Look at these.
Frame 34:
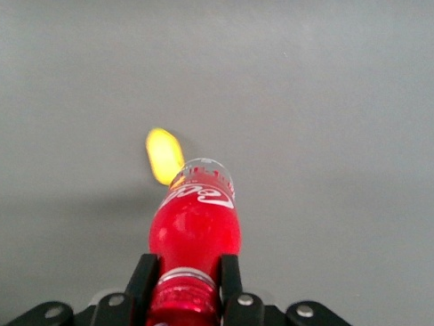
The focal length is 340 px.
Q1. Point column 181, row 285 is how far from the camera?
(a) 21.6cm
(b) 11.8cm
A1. (b)

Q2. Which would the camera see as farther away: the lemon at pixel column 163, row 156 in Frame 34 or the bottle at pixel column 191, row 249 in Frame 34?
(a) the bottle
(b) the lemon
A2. (b)

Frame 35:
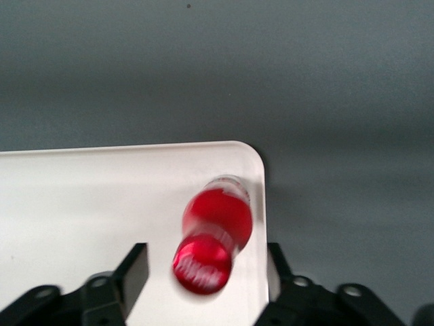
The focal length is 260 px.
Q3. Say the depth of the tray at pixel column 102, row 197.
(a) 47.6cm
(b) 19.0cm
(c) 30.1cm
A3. (c)

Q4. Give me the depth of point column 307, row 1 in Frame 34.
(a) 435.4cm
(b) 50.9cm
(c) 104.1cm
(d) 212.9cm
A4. (b)

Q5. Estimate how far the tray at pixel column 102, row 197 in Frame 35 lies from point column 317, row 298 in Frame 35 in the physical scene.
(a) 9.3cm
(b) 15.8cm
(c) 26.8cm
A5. (c)

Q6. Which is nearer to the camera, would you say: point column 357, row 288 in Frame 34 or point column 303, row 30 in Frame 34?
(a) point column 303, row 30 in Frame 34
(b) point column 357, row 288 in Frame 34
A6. (a)

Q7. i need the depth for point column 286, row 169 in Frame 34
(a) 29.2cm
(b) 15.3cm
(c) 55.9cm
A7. (c)

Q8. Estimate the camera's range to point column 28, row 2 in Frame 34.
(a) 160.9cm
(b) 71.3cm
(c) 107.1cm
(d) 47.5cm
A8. (d)

